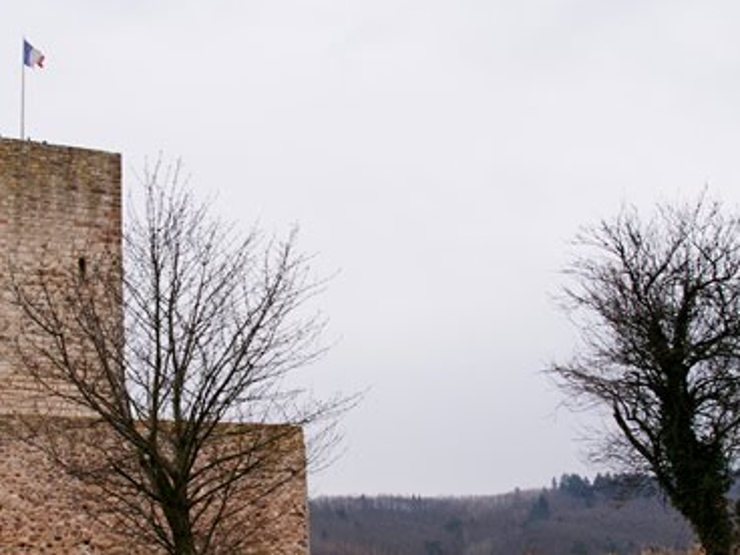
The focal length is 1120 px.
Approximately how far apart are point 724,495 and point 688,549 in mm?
2577

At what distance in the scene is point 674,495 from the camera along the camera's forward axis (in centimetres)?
1683

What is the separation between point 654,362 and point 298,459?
6035mm

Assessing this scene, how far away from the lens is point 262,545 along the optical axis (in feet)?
61.2

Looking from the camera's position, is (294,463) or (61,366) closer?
(61,366)

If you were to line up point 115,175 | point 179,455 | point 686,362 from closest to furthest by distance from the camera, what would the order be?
1. point 179,455
2. point 686,362
3. point 115,175

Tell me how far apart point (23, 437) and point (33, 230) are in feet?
12.5

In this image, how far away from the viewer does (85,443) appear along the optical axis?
17125 mm

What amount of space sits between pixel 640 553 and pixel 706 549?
2.86 metres

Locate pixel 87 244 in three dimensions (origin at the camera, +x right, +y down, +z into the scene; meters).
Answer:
(-5.00, -0.58, 19.58)

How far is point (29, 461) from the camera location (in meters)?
17.5

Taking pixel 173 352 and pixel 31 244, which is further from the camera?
pixel 31 244

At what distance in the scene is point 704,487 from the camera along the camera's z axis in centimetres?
1652

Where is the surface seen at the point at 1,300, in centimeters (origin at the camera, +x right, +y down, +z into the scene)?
(-626, 39, 1859)

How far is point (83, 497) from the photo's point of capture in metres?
17.4

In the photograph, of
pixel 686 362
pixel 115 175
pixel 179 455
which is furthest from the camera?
pixel 115 175

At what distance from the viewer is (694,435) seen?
667 inches

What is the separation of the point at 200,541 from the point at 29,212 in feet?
21.8

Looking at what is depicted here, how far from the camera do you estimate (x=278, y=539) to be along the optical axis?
62.3 feet

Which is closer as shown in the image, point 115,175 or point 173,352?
point 173,352

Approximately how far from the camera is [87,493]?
55.0ft

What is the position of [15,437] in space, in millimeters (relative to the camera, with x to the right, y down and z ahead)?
(-5686, 2561, 17481)

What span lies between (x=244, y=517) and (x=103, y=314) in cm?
409
